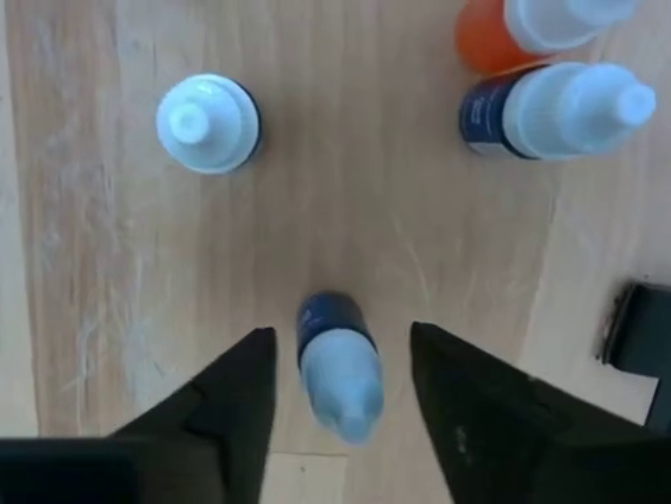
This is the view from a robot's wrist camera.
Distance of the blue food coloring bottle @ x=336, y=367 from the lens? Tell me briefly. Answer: 3.5 inches or so.
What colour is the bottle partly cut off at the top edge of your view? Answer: It is orange with a white cap.
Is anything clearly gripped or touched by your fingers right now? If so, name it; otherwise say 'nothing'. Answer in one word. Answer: Nothing.
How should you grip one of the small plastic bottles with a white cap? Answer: Gently, keeping it upright.
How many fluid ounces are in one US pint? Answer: There are 16 US fluid ounces in one US pint.
